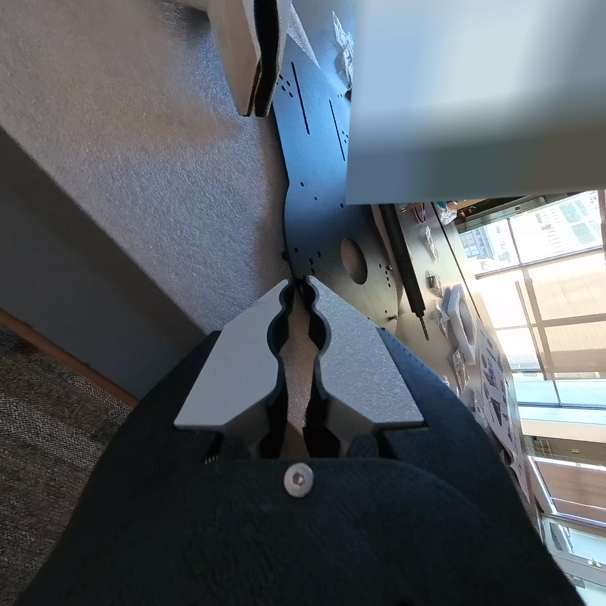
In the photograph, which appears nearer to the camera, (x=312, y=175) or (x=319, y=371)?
(x=319, y=371)

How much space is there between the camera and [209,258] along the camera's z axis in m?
0.122

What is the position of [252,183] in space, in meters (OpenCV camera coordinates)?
(-0.031, -0.072, 0.153)

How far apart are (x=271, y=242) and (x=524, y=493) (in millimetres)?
878

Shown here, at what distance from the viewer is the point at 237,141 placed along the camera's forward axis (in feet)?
0.495

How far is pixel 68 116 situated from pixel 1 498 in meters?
1.119

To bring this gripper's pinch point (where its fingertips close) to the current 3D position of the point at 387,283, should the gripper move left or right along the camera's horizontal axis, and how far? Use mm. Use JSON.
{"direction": "right", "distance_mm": 86}

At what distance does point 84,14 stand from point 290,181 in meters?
0.110

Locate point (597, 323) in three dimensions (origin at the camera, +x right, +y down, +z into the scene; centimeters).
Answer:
(426.1, 29.9, 367.7)

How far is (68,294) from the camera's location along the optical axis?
0.083m

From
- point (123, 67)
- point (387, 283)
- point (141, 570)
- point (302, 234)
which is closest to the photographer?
point (141, 570)

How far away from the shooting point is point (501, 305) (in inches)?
161.55

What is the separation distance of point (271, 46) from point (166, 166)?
9.4cm

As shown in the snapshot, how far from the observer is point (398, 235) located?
29.1cm

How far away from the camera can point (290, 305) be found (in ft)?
0.417

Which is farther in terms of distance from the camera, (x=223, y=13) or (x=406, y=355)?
(x=223, y=13)

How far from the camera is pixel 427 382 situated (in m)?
0.075

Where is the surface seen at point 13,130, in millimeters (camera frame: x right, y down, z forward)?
(-91, -54, 80)

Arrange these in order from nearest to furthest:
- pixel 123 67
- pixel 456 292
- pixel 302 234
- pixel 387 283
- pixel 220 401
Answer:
pixel 220 401
pixel 123 67
pixel 302 234
pixel 387 283
pixel 456 292

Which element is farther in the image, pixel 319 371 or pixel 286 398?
pixel 286 398

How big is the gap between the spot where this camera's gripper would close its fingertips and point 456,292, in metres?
0.454

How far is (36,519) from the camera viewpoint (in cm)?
72.3

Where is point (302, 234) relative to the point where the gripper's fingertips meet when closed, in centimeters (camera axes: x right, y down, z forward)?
(0.1, -3.1, 1.3)

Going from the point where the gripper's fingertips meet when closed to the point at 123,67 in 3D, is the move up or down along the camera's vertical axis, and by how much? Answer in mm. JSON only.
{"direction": "up", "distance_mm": 88}

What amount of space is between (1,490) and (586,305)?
5641 mm

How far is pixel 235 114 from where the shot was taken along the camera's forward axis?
15.4 cm

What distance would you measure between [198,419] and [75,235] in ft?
0.253
